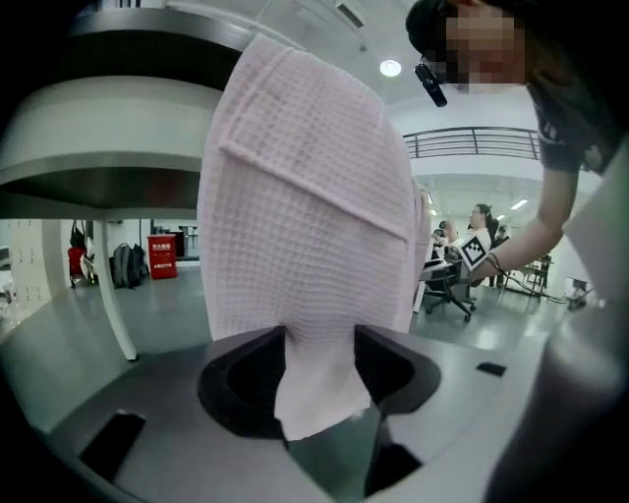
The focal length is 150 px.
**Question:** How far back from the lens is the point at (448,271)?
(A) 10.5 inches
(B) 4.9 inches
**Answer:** (A) 10.5 inches

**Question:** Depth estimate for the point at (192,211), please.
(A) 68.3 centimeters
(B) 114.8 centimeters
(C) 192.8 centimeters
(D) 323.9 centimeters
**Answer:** (C) 192.8 centimeters

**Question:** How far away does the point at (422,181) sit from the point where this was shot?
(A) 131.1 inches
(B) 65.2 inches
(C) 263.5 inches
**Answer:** (A) 131.1 inches

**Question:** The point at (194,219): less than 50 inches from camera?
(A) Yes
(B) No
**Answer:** (B) No

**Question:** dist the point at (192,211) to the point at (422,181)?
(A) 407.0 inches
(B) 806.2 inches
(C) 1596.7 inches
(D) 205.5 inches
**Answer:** (D) 205.5 inches

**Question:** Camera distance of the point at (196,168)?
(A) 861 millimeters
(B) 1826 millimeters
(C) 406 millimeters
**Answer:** (B) 1826 millimeters

